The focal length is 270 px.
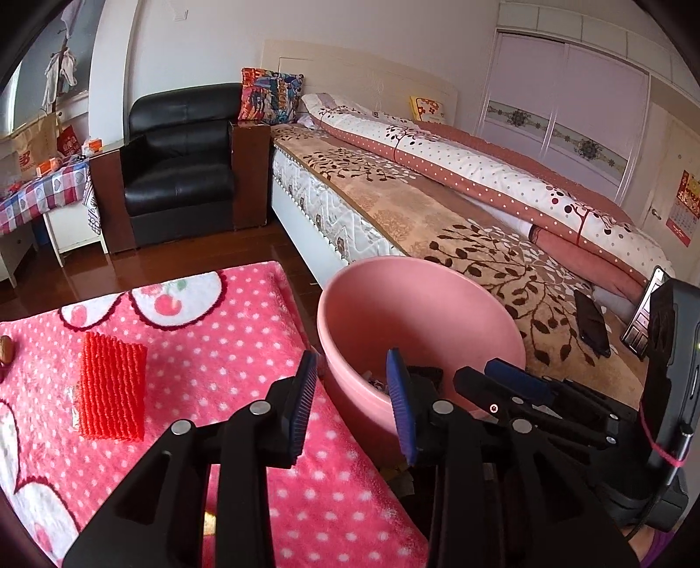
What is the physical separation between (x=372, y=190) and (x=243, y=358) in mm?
496

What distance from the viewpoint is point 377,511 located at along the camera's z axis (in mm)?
135

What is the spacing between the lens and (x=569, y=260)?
0.42 meters

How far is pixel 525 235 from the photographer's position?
0.51 metres

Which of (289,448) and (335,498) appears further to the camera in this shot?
(335,498)

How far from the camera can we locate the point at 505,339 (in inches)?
10.72

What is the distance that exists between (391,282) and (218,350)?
221 mm

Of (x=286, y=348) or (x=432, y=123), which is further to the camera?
(x=432, y=123)

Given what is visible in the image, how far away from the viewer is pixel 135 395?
14.5cm

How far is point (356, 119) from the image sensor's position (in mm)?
998

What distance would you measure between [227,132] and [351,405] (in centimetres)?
160.0

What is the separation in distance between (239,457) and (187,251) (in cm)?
131.5

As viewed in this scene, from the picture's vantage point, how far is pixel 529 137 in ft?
6.26

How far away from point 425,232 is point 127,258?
4.491 ft

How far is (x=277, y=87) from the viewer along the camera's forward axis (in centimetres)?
123.9

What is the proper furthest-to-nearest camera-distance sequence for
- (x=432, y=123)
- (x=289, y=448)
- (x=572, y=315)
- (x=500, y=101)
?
(x=500, y=101), (x=432, y=123), (x=572, y=315), (x=289, y=448)

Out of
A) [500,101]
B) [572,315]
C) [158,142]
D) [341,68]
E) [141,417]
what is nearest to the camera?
[141,417]

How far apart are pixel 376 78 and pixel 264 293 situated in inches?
80.38

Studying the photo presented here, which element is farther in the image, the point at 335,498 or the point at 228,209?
the point at 228,209

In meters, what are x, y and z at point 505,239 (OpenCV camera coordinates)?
(0.315, -0.098, 0.477)

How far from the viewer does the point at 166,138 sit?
1097 millimetres

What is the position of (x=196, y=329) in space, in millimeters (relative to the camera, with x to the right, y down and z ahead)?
(-155, 42, 236)

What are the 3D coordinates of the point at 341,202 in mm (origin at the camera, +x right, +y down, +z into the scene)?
(-26, -220, 671)
